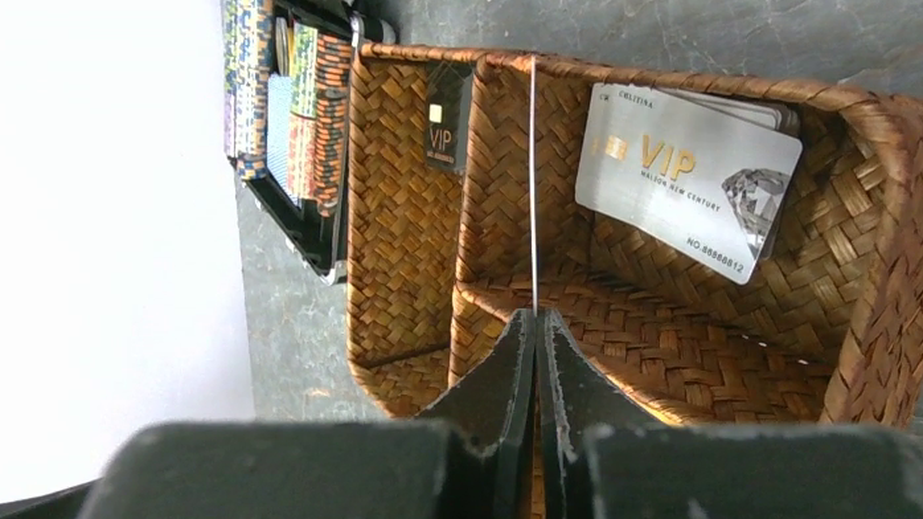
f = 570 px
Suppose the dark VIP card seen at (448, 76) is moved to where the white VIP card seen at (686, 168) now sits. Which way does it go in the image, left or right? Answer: right
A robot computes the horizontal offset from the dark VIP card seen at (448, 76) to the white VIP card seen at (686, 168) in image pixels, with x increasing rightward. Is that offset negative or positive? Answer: positive
